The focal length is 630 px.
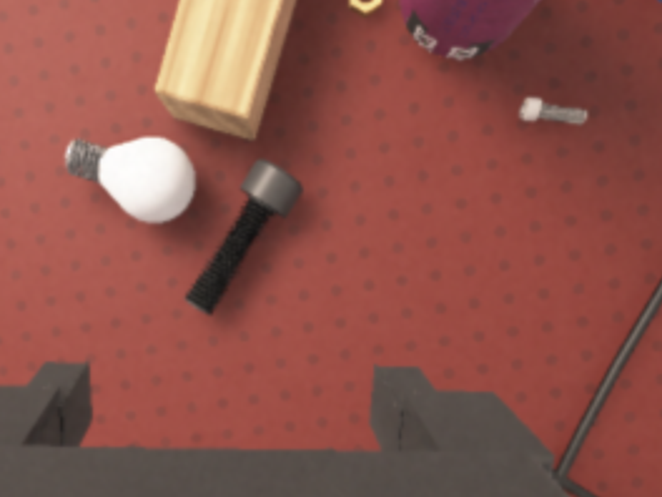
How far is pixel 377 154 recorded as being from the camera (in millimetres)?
299

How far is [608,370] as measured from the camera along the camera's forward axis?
0.978 feet

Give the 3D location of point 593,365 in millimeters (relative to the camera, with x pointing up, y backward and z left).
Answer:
(-54, -301, -116)

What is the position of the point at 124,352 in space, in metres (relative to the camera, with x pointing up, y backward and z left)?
(-0.050, -0.287, 0.100)

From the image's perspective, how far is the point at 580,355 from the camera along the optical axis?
0.987 ft

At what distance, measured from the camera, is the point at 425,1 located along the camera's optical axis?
10.46 inches

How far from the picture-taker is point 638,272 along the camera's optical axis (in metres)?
0.304

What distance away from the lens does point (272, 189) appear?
271 millimetres

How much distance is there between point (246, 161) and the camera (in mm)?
295

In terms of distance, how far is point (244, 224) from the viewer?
0.907 ft
